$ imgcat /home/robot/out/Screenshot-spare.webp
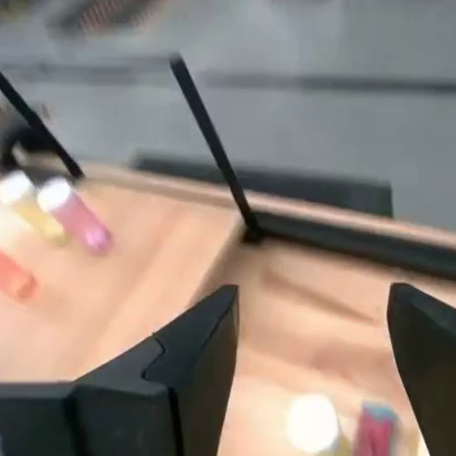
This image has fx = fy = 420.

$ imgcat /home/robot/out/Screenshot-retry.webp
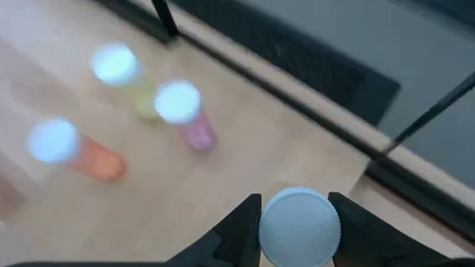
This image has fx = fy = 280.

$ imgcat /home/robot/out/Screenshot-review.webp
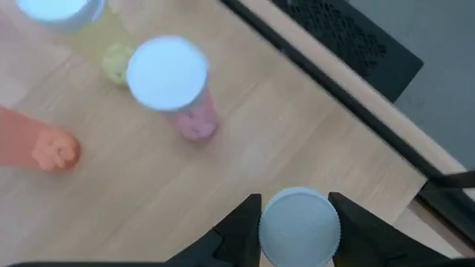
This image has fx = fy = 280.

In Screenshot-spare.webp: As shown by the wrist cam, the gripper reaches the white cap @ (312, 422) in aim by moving down.
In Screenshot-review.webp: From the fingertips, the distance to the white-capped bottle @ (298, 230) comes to 2.2 cm.
